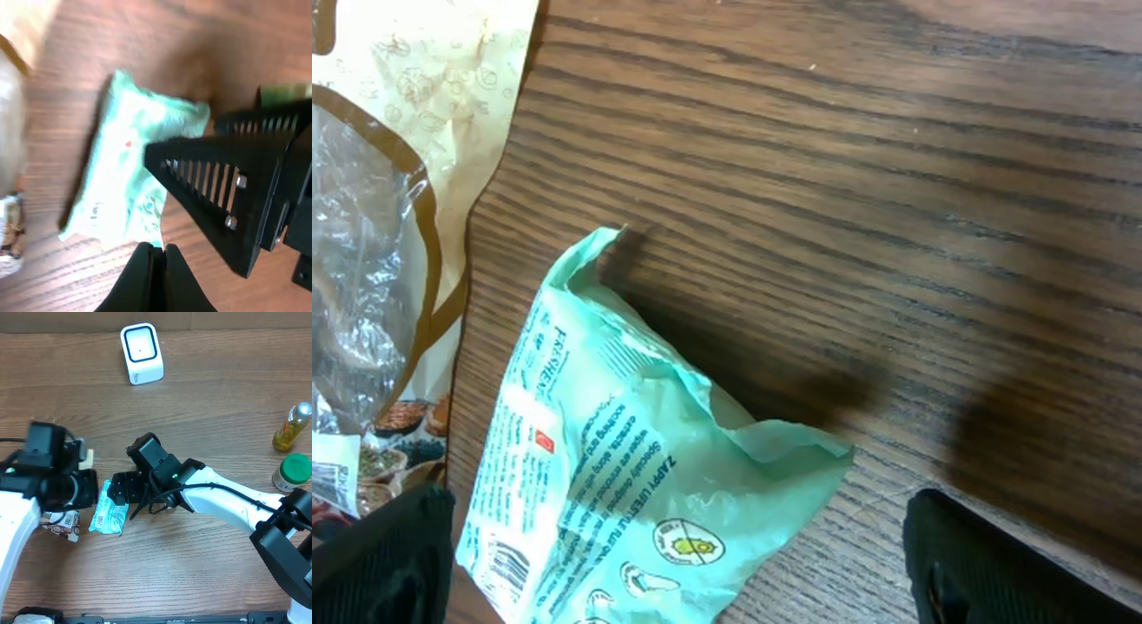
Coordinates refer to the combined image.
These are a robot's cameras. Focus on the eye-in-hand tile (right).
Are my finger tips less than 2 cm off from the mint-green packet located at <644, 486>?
yes

